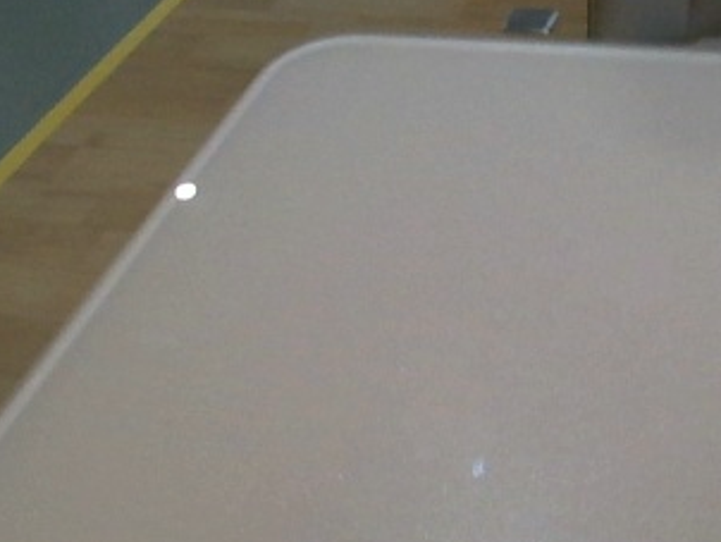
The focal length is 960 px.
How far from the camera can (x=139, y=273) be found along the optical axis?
437mm

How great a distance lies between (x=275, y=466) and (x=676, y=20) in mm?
980

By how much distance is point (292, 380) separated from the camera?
1.206 ft

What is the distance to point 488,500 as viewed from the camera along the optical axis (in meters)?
0.305

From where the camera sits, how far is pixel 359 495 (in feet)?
1.037

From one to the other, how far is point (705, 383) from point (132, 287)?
0.245 meters

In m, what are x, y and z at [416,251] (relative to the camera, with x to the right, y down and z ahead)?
(0.025, -0.008, 0.422)

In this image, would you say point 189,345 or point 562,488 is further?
point 189,345

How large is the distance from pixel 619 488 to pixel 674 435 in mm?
32

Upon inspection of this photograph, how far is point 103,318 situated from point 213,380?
6.9 centimetres

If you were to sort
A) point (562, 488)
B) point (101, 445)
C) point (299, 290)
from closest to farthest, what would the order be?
1. point (562, 488)
2. point (101, 445)
3. point (299, 290)

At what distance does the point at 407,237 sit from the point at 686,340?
13.4cm

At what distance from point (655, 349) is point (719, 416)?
0.040 metres

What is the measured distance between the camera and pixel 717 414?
0.323 meters

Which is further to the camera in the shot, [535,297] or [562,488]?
[535,297]

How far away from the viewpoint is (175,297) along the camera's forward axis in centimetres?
41.9

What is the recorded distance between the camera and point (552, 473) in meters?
0.310

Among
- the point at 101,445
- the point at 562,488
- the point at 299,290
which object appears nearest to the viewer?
the point at 562,488

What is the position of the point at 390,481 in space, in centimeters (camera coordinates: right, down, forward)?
(1.0, 7.2, 31.9)

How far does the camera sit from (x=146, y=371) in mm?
384

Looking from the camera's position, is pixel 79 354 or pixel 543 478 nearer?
pixel 543 478

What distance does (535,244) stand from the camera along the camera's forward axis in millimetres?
414

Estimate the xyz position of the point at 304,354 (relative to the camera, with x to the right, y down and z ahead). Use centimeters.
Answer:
(-2.2, 3.4, 37.9)
